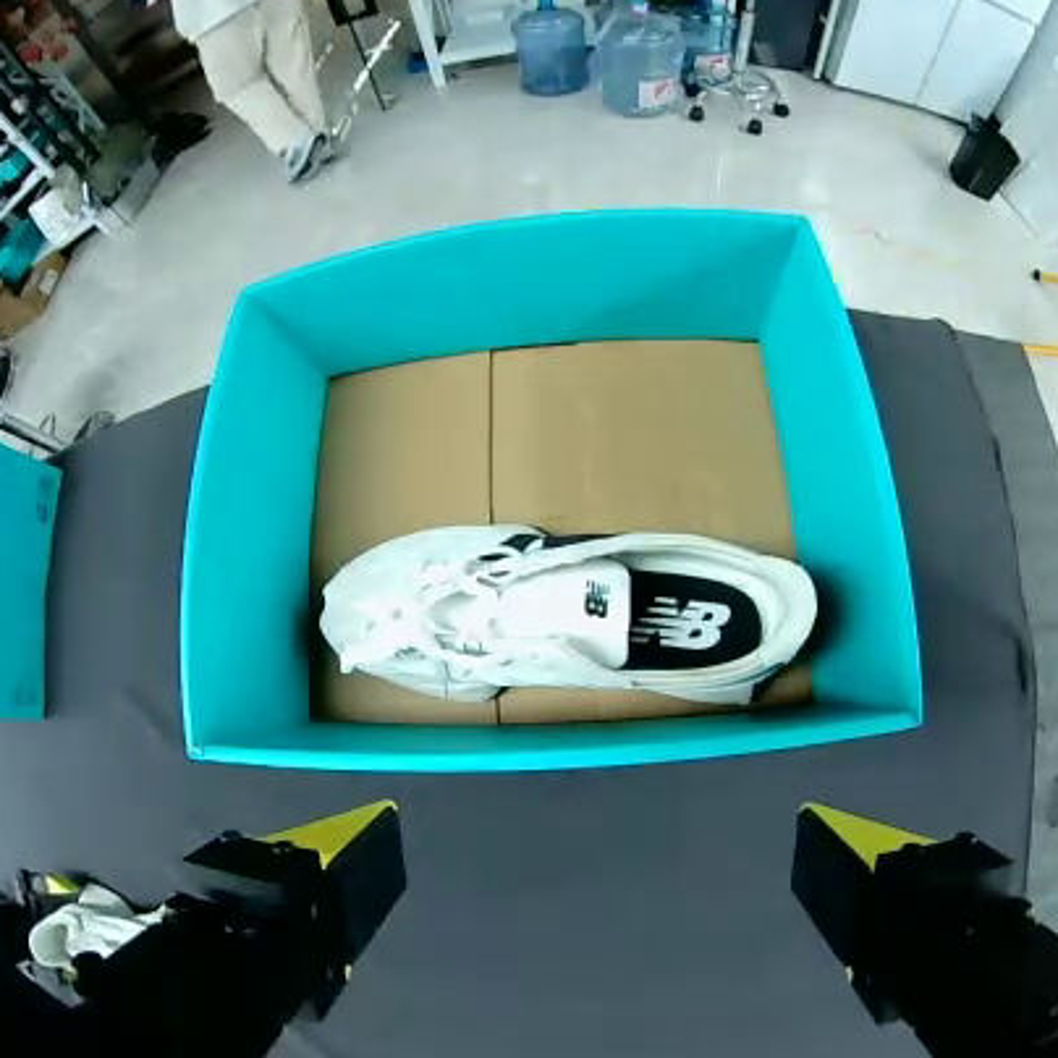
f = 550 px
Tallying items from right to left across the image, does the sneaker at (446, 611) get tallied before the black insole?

No.

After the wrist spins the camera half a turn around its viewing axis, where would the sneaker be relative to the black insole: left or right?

Right.

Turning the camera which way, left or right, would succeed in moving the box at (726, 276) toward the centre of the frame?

Right.

